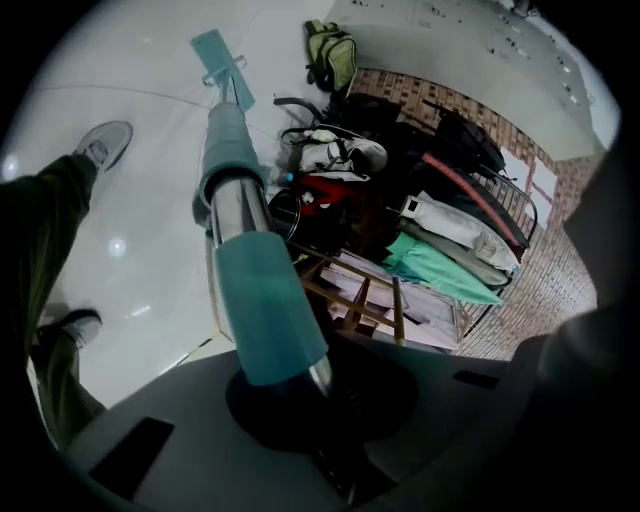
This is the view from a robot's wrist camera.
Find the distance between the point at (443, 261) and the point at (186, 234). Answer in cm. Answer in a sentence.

distance from the point at (443, 261) to the point at (186, 234) is roughly 90.0 centimetres

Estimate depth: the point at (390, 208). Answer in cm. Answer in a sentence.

The z-distance from the camera to the point at (390, 208) is 62.3 centimetres.

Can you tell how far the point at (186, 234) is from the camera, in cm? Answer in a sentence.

From the look of it, the point at (186, 234) is 42.9 centimetres from the camera.

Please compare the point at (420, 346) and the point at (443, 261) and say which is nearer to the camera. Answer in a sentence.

In this photo, of the point at (420, 346) and the point at (443, 261), the one closer to the camera is the point at (443, 261).

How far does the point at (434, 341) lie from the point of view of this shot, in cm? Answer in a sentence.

From the look of it, the point at (434, 341) is 55.1 centimetres from the camera.

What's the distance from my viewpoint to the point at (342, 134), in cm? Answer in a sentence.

The point at (342, 134) is at a depth of 56.4 centimetres.

